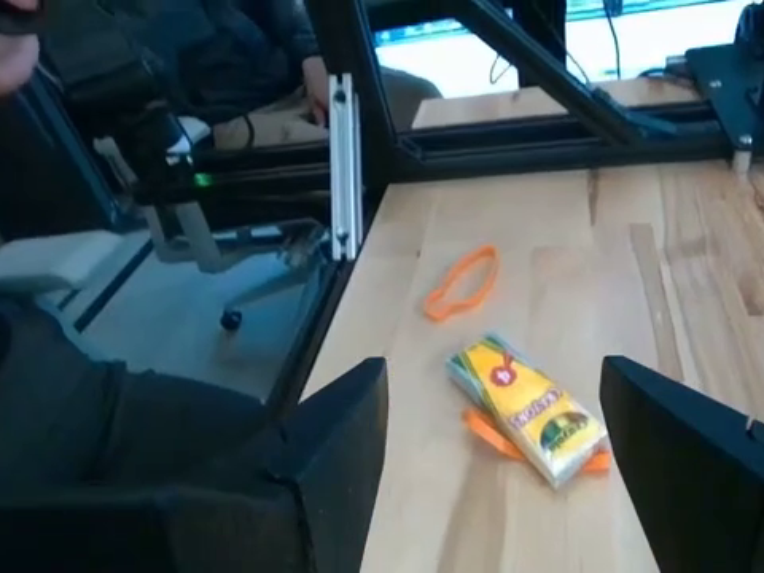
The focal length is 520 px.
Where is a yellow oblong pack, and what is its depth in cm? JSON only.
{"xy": [529, 408], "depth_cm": 27.0}
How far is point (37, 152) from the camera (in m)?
2.088
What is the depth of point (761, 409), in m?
0.264
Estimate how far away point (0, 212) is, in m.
2.269
